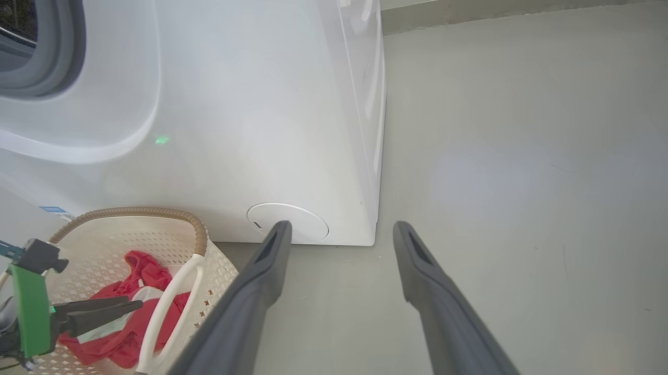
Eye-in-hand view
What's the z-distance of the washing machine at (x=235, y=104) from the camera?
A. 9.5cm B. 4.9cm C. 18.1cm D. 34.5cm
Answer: C.
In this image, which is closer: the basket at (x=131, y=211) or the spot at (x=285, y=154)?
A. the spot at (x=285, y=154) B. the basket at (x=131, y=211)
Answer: A.
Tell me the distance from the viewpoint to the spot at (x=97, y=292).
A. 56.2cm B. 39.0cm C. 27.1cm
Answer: B.
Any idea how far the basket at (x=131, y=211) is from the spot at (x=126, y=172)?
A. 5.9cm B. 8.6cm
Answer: B.
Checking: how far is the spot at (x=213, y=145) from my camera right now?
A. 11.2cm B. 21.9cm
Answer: B.
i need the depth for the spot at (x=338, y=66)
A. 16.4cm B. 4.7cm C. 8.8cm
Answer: A.
